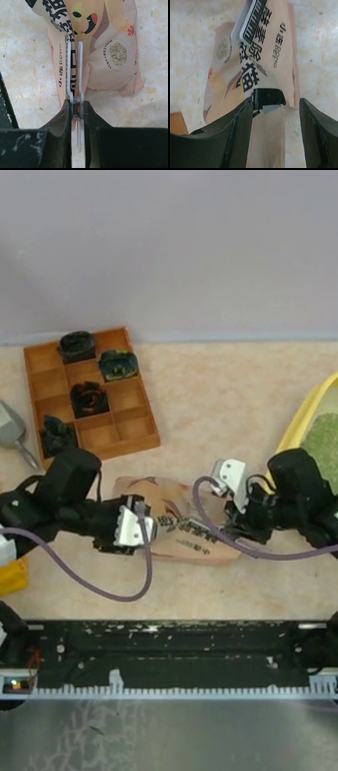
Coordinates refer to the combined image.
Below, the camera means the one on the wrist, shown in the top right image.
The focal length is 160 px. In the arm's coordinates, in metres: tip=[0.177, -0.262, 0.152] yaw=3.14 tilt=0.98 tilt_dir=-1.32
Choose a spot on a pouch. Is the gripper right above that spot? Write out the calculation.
Pouch: at (264, 57)
Going straight down, the gripper lands at: (286, 100)
Offset right in the picture ≈ -0.031 m
Offset up in the picture ≈ 0.053 m
Picture right, in the arm's axes = (cos(yaw), sin(yaw)) = (cos(3.14), sin(3.14)) = (-1.000, 0.002)
Picture up, in the arm's axes = (-sin(yaw), cos(yaw)) = (-0.002, -1.000)
Move = offset right · picture right + offset up · picture up = -0.031 · (-1.000, 0.002) + 0.053 · (-0.002, -1.000) = (0.031, -0.053) m
Target = tip + move = (0.177, -0.262) + (0.031, -0.053) = (0.208, -0.315) m
Length of the move = √(0.031² + (-0.053)²) = 0.061 m
Lined up (within 0.02 m)? 0.061 ≥ 0.02, so no
